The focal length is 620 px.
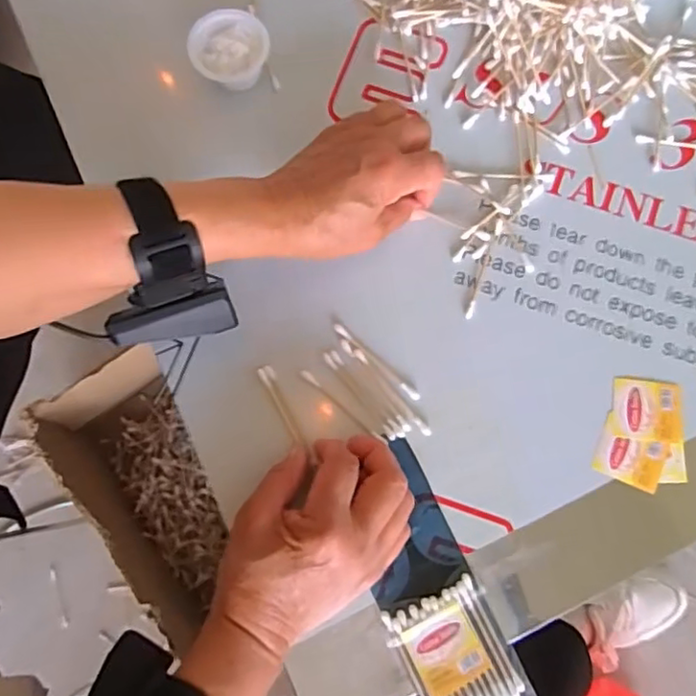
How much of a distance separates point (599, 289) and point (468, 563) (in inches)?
7.96

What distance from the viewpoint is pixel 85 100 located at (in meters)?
0.550

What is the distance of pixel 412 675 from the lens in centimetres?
37.5

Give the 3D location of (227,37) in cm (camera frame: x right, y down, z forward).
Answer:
(-8.1, -21.3, 43.1)

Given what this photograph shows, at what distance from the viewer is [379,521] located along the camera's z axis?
35.4 cm

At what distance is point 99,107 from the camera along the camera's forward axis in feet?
1.815

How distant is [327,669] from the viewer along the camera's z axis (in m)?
0.382

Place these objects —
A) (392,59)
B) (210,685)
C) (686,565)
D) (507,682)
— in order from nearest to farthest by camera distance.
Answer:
1. (210,685)
2. (507,682)
3. (392,59)
4. (686,565)

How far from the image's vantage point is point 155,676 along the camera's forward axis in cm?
34.6

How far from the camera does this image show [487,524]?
0.391m

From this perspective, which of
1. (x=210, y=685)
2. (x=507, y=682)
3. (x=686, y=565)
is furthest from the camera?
(x=686, y=565)

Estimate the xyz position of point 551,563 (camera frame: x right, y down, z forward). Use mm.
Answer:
(129, 135, 386)

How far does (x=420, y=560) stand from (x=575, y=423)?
13.3 cm

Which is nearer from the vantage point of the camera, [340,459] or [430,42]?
[340,459]

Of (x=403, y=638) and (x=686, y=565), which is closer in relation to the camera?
(x=403, y=638)

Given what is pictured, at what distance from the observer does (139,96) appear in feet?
1.796

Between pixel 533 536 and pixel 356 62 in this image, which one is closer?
pixel 533 536

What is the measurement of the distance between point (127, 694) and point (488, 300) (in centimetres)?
31.0

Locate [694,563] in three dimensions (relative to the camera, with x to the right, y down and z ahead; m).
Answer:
(0.449, 0.279, 0.778)

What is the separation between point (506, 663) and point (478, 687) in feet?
0.072

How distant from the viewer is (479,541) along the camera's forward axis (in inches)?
15.33

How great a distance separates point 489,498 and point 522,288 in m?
0.142

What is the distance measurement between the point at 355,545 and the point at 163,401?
1.875 ft
